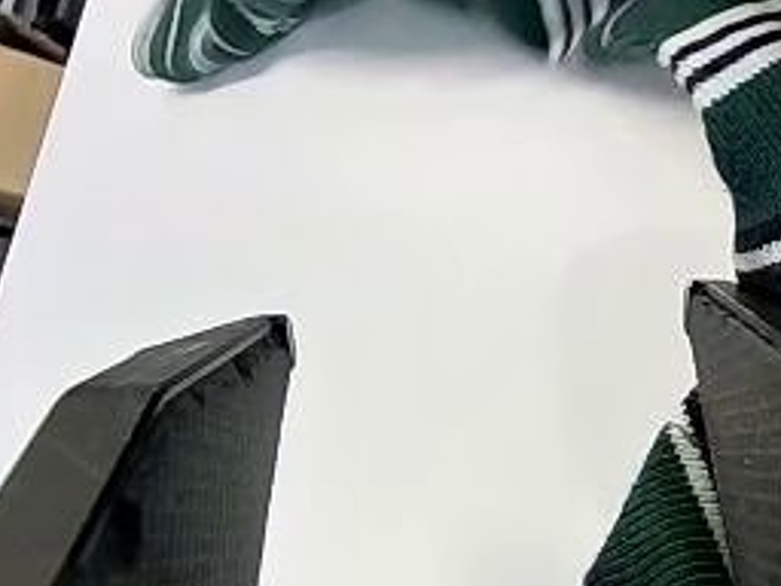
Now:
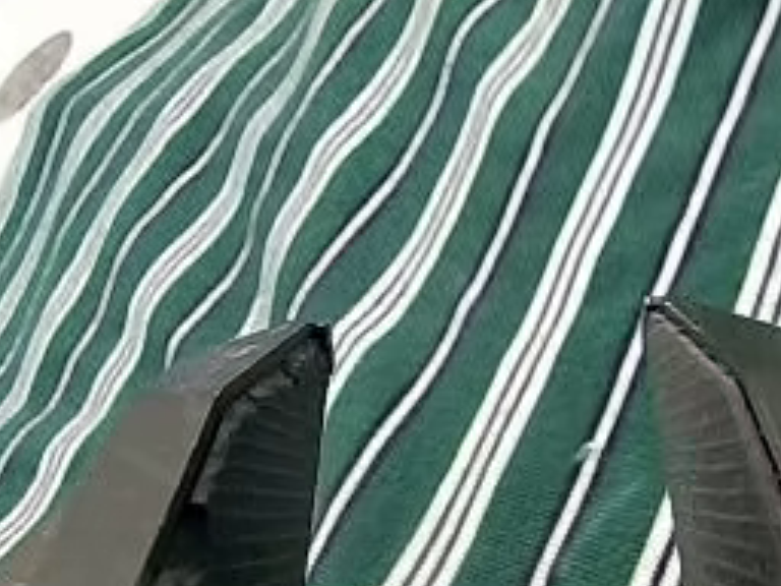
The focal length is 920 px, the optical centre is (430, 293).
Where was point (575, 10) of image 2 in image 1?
out of view
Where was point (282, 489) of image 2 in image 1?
on the gripper
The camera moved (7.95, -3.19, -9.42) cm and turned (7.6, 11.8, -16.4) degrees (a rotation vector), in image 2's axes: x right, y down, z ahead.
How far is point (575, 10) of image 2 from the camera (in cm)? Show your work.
Match in image 1: out of view, so can't triangulate
Depth ≈ 22.4 cm
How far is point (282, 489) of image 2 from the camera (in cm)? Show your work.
Match in image 1: it moves with the camera, so can't triangulate
Depth ≈ 8.2 cm
